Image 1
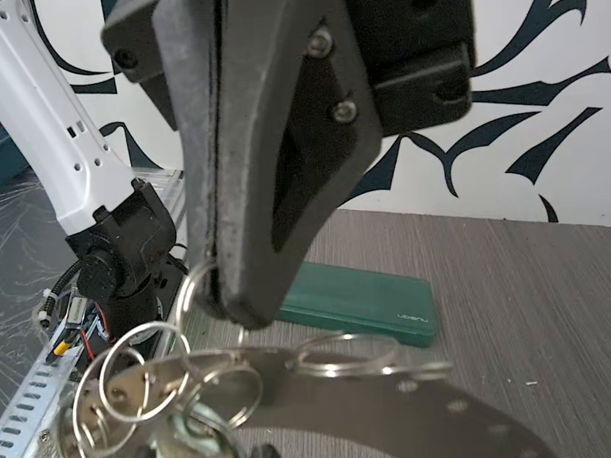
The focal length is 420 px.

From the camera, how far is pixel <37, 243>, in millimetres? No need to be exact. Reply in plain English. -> The estimated depth of pixel <37, 243> from the camera is 497 millimeters.
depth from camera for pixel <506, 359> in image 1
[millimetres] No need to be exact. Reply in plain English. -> Pixel <506, 359> in image 1 is at a depth of 451 millimeters.
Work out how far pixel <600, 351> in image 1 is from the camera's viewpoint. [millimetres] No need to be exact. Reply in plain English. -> The camera is separated from pixel <600, 351> in image 1 by 472 millimeters.
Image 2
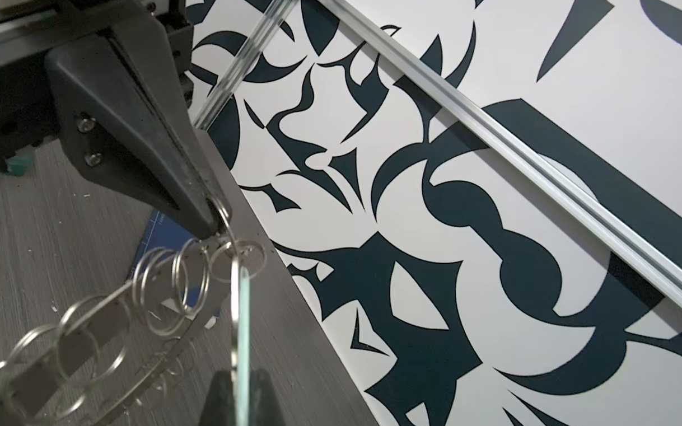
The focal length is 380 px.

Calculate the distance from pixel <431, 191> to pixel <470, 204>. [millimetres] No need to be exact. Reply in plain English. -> distance from pixel <431, 191> to pixel <470, 204> is roughly 59 millimeters
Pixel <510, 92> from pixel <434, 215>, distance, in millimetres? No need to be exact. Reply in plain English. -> From pixel <510, 92> to pixel <434, 215> it is 204 millimeters.
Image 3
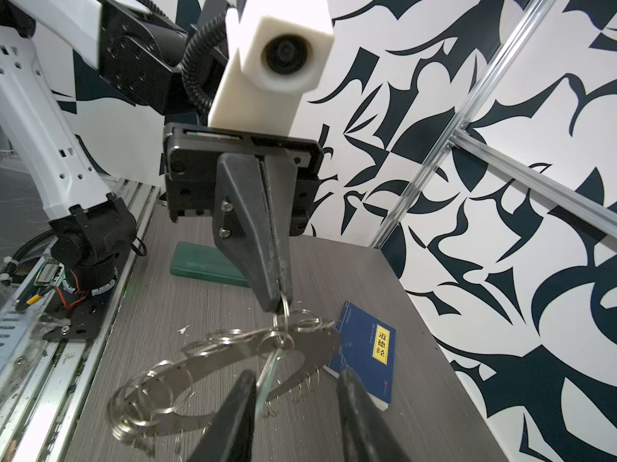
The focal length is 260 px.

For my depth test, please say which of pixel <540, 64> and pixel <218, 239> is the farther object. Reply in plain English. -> Of the pair pixel <540, 64> and pixel <218, 239>, the one farther out is pixel <540, 64>.
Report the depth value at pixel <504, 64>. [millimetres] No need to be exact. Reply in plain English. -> Pixel <504, 64> appears at a camera distance of 672 millimeters.
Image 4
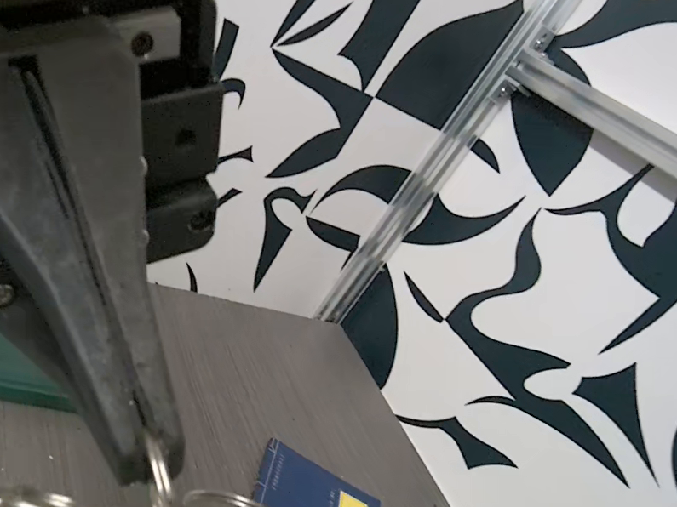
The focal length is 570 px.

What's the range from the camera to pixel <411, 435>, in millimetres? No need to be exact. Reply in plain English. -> Measured from the camera, pixel <411, 435> is 823 millimeters away.
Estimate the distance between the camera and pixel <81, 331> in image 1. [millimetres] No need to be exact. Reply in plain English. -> Pixel <81, 331> in image 1 has a depth from the camera of 366 millimeters.
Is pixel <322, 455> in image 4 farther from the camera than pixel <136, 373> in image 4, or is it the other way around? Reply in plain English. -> Of pixel <322, 455> in image 4 and pixel <136, 373> in image 4, the one with the larger depth is pixel <322, 455> in image 4.
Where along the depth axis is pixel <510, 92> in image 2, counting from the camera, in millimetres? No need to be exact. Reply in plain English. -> Pixel <510, 92> in image 2 has a depth from the camera of 631 millimeters.
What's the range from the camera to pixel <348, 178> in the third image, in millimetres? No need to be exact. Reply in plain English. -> From the lens, pixel <348, 178> in the third image is about 801 millimeters away.
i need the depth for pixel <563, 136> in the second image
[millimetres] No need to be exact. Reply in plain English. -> The range from the camera to pixel <563, 136> in the second image is 604 millimeters.
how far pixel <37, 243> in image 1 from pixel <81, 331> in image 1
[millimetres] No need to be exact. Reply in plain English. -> The segment joining pixel <37, 243> in image 1 and pixel <81, 331> in image 1 has a length of 209 millimeters.
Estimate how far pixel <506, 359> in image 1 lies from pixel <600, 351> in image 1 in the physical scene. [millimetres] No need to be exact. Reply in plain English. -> The actual distance between pixel <600, 351> in image 1 and pixel <506, 359> in image 1 is close to 89 millimeters.
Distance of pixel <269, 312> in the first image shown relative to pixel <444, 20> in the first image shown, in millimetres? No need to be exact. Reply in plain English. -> Straight-line distance, pixel <444, 20> in the first image shown to pixel <269, 312> in the first image shown: 86 millimeters.
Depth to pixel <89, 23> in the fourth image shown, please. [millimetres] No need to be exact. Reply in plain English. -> From the lens, pixel <89, 23> in the fourth image shown is about 120 millimeters away.
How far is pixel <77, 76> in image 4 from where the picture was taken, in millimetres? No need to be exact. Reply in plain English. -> In camera coordinates, pixel <77, 76> in image 4 has a depth of 111 millimeters.
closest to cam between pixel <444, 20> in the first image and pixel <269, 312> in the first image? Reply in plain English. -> Between pixel <444, 20> in the first image and pixel <269, 312> in the first image, the lens is nearest to pixel <269, 312> in the first image.
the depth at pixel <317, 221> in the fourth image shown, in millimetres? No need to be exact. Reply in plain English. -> Judging by eye, pixel <317, 221> in the fourth image shown is 871 millimeters from the camera.
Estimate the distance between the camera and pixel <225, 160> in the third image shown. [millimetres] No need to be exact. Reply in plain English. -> Pixel <225, 160> in the third image shown is at a depth of 138 millimeters.
